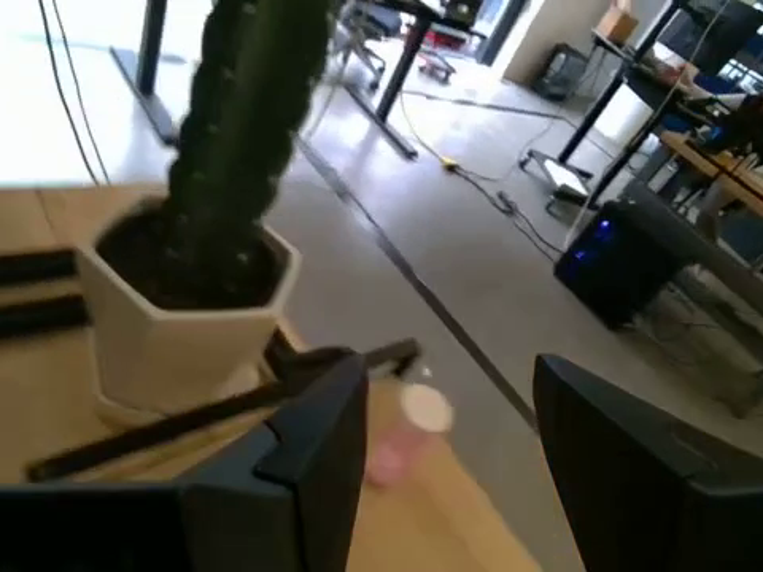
(1) On which side should I place a label so it stays clear of the white pot at (186, 318), left or right?
Solution: right
(2) Where would you grab the white pot at (186, 318), its left or right side, to pull it out toward the nearest side edge of the image?
Solution: left
